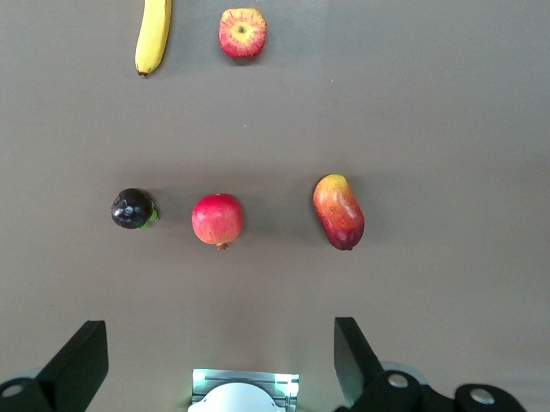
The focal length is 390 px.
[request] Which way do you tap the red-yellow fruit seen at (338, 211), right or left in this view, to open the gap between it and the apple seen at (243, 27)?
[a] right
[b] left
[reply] a
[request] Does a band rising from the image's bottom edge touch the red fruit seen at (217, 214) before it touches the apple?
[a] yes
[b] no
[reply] a
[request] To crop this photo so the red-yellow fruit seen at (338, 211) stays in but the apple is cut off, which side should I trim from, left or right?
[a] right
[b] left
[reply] b
